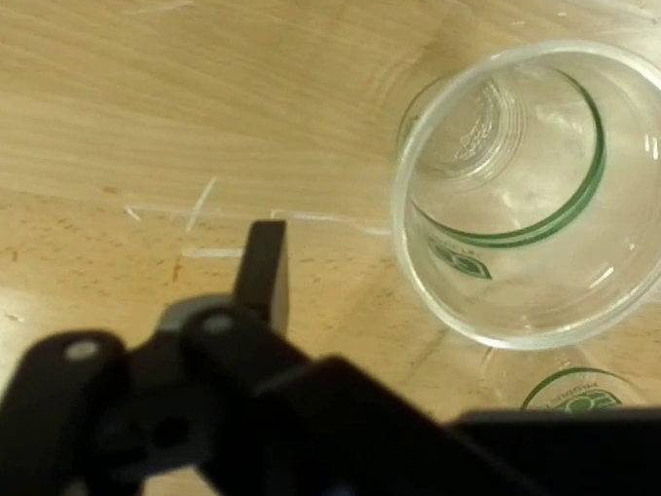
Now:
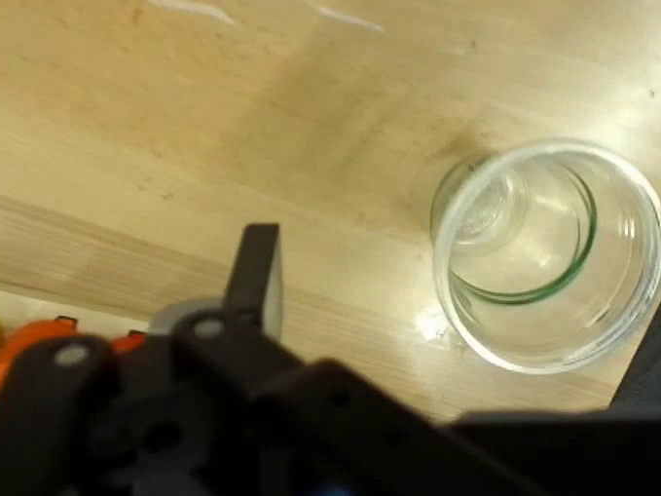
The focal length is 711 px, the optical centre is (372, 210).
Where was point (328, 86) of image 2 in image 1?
[383, 299]
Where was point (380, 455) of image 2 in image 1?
on the gripper
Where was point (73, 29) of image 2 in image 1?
[111, 296]
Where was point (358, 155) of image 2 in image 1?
[422, 357]
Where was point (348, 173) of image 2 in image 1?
[414, 376]
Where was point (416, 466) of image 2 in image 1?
on the gripper
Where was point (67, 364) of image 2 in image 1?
on the gripper
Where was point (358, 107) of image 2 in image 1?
[417, 314]
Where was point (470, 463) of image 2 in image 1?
on the gripper
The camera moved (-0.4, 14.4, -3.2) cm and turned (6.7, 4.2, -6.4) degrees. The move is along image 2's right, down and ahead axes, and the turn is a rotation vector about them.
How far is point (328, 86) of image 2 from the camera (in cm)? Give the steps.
In image 1: (383, 299)
Lens distortion: small
Corrected for the turn = (383, 299) rotated by (-6.7, -4.2, 6.4) degrees = (316, 383)
Parallax in y = 383 − 86 = 297 px
Pixels from centre = 383 − 210 = 173 px
Depth = (focal length × move down − pixels from centre × move ahead) ÷ parallax = (711 × 14.4 − 173 × (-3.2)) ÷ 297 = (10238.4 − (-553.6)) ÷ 297 = 10792 ÷ 297 = 36.3 cm
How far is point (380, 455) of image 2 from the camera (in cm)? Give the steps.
In image 1: it moves with the camera, so can't triangulate
Depth ≈ 8.1 cm
